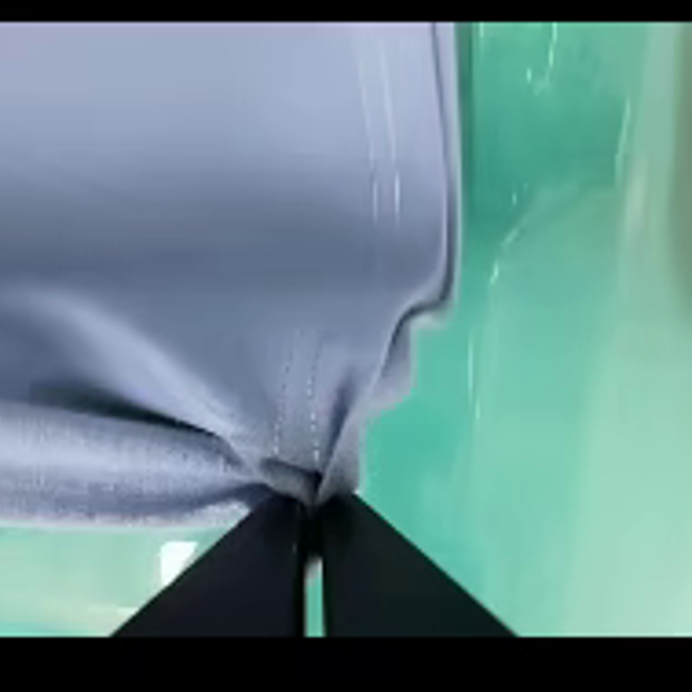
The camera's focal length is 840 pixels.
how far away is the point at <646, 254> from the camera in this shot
0.25 metres.

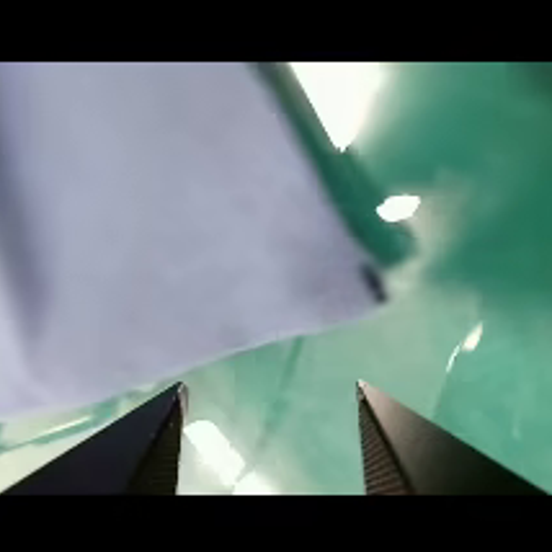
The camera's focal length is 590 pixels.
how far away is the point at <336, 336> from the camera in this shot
0.20 metres.

